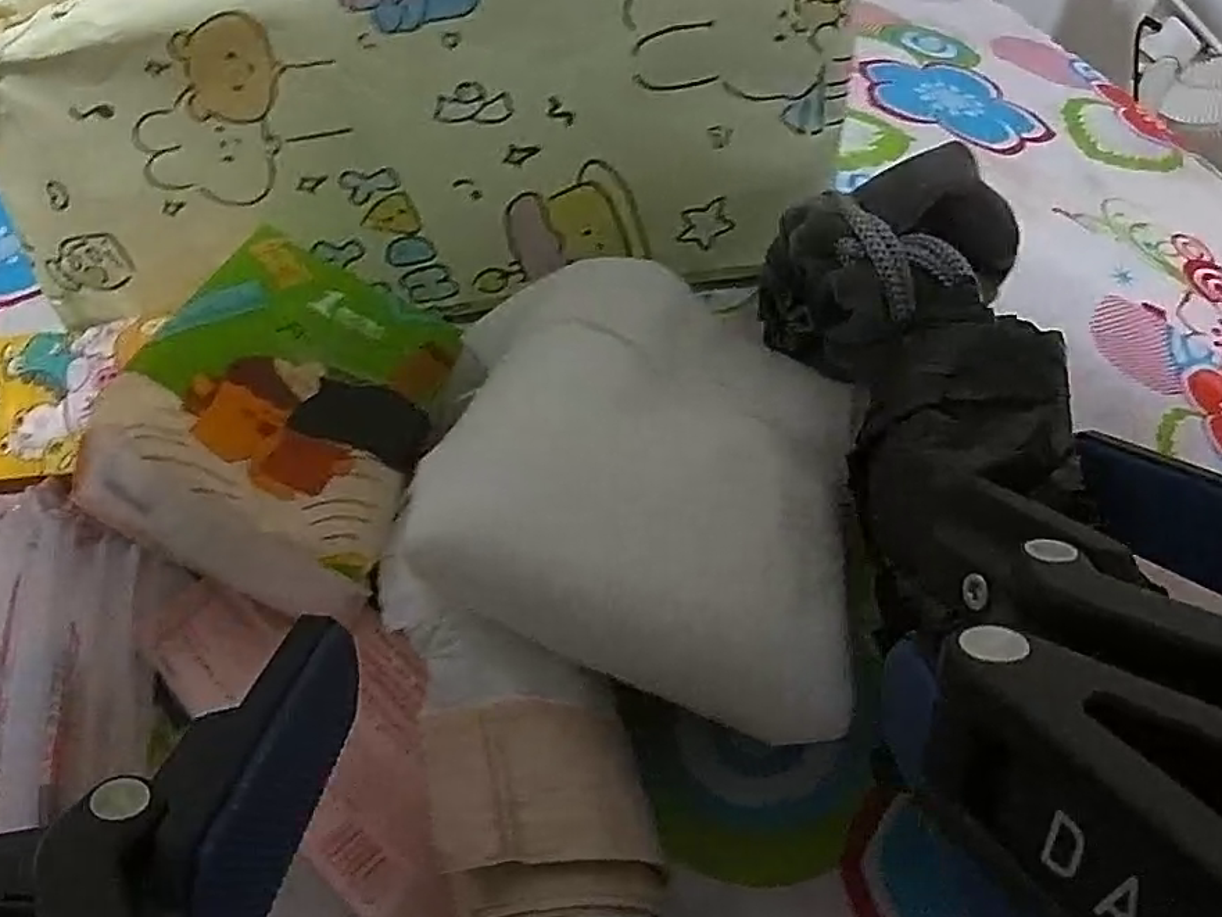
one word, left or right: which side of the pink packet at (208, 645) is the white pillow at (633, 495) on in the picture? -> right
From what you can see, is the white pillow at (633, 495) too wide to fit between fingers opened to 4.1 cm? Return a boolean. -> true
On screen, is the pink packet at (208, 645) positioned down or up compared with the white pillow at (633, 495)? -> down
